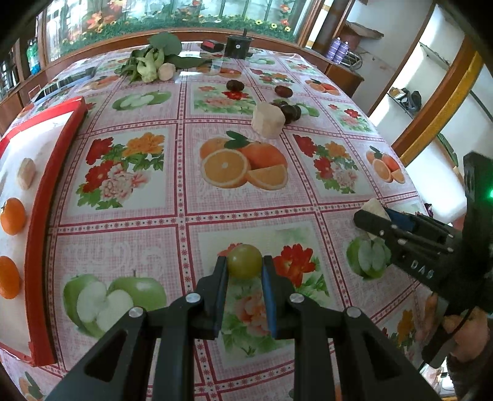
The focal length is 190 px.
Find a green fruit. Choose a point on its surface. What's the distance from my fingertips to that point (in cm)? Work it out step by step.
Where the fingertips would meet: pixel (243, 262), depth: about 13.1 cm
Green fruit: pixel (243, 258), depth: about 10.8 cm
Forward = object depth - fingertip depth = 10.8 - 13.1 = -2.3 cm
Right of the fingertips: about 0.0 cm
Down from the fingertips: about -0.8 cm
Total distance = sqrt(forward^2 + right^2 + down^2) = sqrt((-2.3)^2 + 0.0^2 + (-0.8)^2) = 2.4 cm
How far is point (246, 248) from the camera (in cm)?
11.2
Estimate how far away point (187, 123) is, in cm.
19.0
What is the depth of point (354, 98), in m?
1.198
